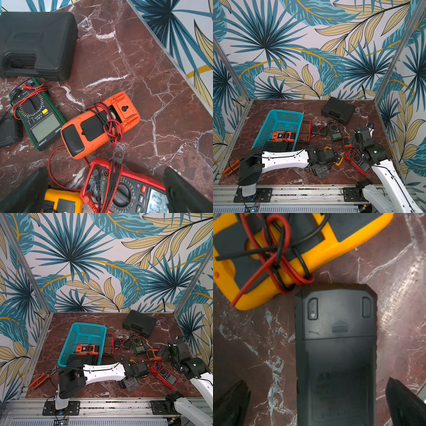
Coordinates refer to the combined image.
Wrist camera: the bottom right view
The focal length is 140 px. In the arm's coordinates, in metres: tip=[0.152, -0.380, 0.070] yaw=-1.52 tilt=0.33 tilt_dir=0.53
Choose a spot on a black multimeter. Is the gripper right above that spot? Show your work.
Black multimeter: at (335, 354)
Going straight down, the gripper lands at: (320, 372)
Offset right in the image ≈ 0.011 m
Offset up in the image ≈ 0.012 m
Image right, in the arm's axes = (cos(yaw), sin(yaw)) = (cos(-1.52), sin(-1.52)) = (0.051, -0.999)
Image up, in the arm's axes = (-sin(yaw), cos(yaw)) = (0.999, 0.051)
Move = offset right · image right + offset up · image up = 0.011 · (0.051, -0.999) + 0.012 · (0.999, 0.051) = (0.013, -0.010) m
Goal = tip + move = (0.152, -0.380) + (0.013, -0.010) = (0.165, -0.390) m
Length of the move = √(0.013² + (-0.010)²) = 0.016 m
Lined up (within 0.02 m)? 0.016 < 0.02, so yes
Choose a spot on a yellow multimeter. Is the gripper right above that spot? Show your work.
Yellow multimeter: at (307, 224)
Going straight down, the gripper lands at: (320, 372)
Offset right in the image ≈ -0.009 m
Offset up in the image ≈ 0.100 m
Image right, in the arm's axes = (cos(yaw), sin(yaw)) = (cos(-1.52), sin(-1.52)) = (0.051, -0.999)
Image up, in the arm's axes = (-sin(yaw), cos(yaw)) = (0.999, 0.051)
Move = offset right · image right + offset up · image up = -0.009 · (0.051, -0.999) + 0.100 · (0.999, 0.051) = (0.099, 0.014) m
Goal = tip + move = (0.152, -0.380) + (0.099, 0.014) = (0.251, -0.366) m
Length of the move = √(0.099² + 0.014²) = 0.100 m
Lined up (within 0.02 m)? 0.100 ≥ 0.02, so no
